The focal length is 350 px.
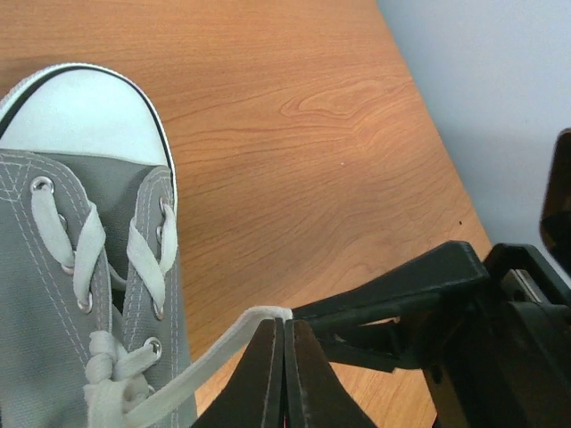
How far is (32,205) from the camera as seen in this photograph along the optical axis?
0.134 meters

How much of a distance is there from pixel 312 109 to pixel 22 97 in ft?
0.807

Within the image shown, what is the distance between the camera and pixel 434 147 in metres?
0.508

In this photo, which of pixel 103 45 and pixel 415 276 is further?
pixel 103 45

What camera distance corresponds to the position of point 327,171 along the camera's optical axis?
12.89 inches

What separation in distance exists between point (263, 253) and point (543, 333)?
174mm

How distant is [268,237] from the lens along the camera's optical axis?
0.258 metres

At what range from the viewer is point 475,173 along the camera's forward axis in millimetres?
586

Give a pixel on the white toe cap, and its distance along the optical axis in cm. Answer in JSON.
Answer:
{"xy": [76, 111], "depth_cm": 15.4}

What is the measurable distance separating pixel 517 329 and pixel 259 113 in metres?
0.238

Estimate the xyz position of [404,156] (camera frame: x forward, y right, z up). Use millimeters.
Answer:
(439, 154, 75)

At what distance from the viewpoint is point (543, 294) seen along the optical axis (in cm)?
11.9

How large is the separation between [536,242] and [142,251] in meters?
0.638

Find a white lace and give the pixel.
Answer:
[223,343]

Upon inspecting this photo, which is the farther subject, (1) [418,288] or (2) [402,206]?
(2) [402,206]

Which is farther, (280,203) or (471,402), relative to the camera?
(280,203)

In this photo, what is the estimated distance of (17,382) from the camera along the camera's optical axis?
0.408 feet

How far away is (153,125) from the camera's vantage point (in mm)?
178

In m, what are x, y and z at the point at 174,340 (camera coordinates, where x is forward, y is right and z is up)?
(0.140, -0.043, -0.050)
